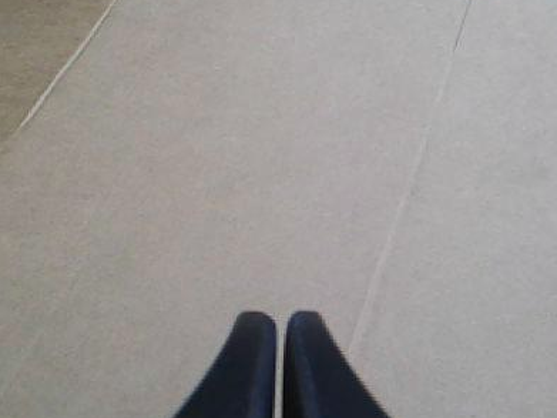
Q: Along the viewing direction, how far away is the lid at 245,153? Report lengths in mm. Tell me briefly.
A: The lid at 245,153 appears at a camera distance of 324 millimetres.
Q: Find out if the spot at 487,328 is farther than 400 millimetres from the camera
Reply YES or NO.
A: NO.
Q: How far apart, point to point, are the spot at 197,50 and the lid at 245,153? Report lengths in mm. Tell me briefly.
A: The distance from the spot at 197,50 to the lid at 245,153 is 74 millimetres.
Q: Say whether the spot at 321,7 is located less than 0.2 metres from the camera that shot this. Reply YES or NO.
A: NO.
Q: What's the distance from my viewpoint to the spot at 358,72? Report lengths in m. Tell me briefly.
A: The distance between the lens and the spot at 358,72 is 0.345 metres.
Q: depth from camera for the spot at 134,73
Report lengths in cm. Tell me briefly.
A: The estimated depth of the spot at 134,73 from the camera is 35.9 centimetres.
